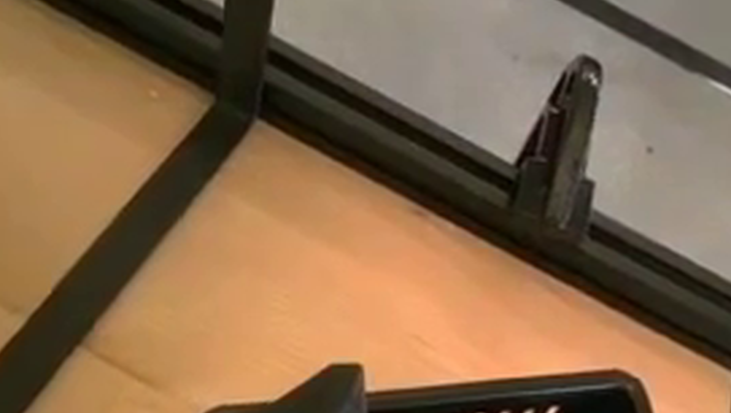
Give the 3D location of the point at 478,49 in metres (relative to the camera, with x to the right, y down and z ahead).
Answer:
(0.203, -0.274, 1.549)

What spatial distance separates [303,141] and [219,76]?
0.034 meters

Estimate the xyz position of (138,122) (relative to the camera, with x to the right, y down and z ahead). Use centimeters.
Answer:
(-7.2, -2.7, 29.9)

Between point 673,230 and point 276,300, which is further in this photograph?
point 673,230

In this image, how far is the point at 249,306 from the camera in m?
0.270

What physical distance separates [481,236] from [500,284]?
19mm

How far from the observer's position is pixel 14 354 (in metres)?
0.247

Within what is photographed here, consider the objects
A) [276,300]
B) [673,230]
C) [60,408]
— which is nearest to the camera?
[60,408]

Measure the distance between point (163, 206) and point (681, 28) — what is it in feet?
5.508

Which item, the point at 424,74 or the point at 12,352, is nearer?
the point at 12,352

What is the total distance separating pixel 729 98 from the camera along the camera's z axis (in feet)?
5.492

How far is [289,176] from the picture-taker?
0.981 ft

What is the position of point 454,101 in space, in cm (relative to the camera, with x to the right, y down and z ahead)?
(15.4, -17.6, 148.9)

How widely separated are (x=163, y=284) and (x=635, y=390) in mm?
140

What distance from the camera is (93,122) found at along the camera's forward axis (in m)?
0.295

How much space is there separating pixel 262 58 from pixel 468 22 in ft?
4.409

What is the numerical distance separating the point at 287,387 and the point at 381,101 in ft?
0.334

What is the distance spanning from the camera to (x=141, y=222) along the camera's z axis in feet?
0.908

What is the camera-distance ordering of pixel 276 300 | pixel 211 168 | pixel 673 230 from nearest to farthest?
pixel 276 300 < pixel 211 168 < pixel 673 230

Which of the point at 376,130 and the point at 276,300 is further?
the point at 376,130

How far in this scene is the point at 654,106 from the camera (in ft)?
5.286

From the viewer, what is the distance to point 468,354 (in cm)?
27.5

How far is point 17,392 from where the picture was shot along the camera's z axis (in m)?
0.242
